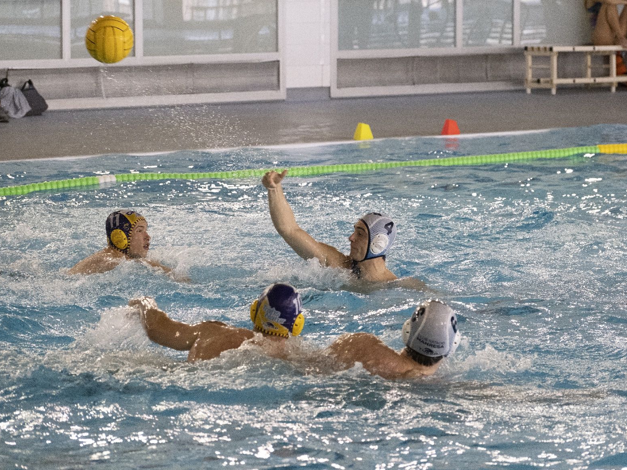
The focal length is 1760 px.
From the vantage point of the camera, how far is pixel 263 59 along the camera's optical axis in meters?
27.2

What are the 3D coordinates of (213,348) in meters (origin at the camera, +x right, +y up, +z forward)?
(-0.39, -0.45, 6.93)

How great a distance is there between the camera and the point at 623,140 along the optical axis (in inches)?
776

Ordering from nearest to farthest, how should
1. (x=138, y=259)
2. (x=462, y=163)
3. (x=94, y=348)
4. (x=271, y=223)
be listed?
(x=94, y=348) → (x=138, y=259) → (x=271, y=223) → (x=462, y=163)

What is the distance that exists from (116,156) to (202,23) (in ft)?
29.6

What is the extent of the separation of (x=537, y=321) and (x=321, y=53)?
19212 mm

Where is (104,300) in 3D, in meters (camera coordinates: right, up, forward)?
(-1.14, -0.36, 9.57)

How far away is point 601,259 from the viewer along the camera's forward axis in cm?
1141

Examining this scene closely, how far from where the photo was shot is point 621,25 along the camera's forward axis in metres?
28.8

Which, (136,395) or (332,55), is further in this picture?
(332,55)

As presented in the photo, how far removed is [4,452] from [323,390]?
4.58ft

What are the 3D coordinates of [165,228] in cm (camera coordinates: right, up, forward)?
(-109, 5, 1299)

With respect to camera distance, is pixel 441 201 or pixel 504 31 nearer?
pixel 441 201

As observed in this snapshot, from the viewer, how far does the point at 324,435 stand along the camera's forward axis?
6.28 metres

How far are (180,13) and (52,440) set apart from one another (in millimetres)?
20227

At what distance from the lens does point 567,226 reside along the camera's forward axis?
517 inches

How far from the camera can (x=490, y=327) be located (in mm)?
8852

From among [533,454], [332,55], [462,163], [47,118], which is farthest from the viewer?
[332,55]

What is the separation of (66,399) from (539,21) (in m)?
24.3

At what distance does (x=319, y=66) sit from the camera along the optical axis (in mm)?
28172

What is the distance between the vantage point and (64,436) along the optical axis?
6.25 meters

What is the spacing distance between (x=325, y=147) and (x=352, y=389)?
1255 centimetres

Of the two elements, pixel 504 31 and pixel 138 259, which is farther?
pixel 504 31
